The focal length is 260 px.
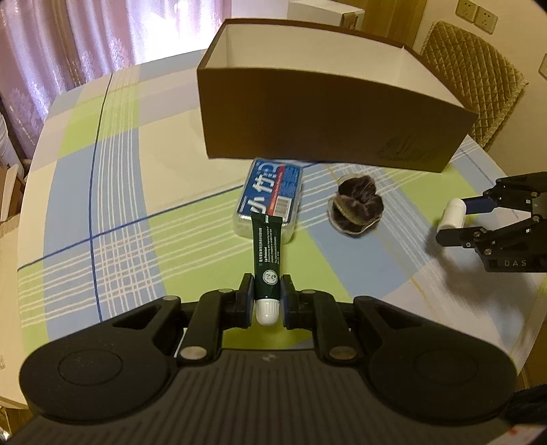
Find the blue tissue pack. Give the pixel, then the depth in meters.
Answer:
[270, 202], 0.236 meters

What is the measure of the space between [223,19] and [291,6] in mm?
995

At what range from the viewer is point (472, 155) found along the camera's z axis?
1.194ft

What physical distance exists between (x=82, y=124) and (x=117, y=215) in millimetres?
246

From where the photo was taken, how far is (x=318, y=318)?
0.081 metres

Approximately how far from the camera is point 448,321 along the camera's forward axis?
19.9 cm

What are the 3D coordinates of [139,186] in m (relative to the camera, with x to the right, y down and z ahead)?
(-0.155, -0.039, 0.276)

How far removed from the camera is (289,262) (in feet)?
0.774

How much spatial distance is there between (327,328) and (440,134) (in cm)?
31.3

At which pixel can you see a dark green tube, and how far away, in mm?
(267, 255), 167 mm

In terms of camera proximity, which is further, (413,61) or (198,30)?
(198,30)

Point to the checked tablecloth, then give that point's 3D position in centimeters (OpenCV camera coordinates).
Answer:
(103,212), at (-19.3, -0.7, 25.2)

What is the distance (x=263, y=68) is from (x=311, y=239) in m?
0.172

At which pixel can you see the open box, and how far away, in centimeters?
(328,113), 25.3 centimeters

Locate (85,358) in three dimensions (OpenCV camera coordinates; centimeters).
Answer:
(-4.9, 3.7, 4.7)

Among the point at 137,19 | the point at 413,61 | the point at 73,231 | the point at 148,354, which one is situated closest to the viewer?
the point at 148,354

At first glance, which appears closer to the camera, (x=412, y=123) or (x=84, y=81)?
(x=412, y=123)

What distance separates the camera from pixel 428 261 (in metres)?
0.241

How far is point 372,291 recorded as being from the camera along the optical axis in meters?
0.222

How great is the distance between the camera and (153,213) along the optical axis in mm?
257

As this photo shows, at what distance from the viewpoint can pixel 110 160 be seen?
0.297 metres
